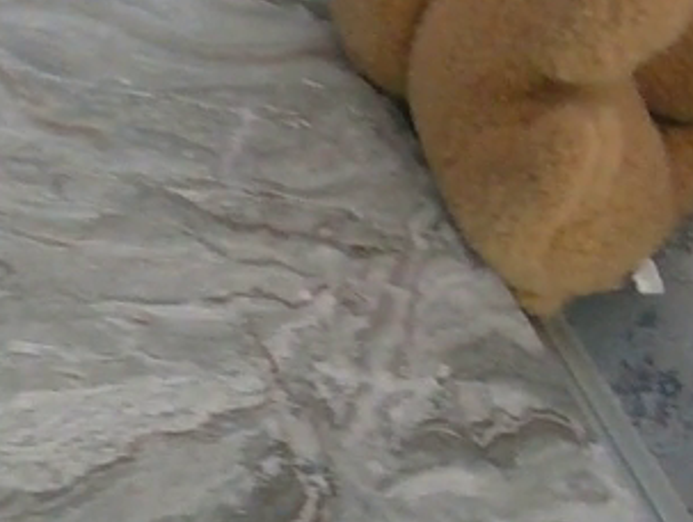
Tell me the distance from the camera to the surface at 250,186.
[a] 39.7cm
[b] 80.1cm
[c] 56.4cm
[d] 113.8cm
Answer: a
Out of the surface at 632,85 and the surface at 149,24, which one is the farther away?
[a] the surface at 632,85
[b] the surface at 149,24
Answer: b
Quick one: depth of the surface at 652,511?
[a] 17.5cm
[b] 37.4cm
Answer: b
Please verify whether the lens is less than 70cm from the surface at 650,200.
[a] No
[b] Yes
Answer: b
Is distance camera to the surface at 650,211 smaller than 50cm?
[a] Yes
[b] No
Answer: a
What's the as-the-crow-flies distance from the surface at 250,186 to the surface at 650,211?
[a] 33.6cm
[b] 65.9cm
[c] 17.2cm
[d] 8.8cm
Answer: c
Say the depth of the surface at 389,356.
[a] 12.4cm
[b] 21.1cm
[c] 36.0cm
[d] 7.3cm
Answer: c
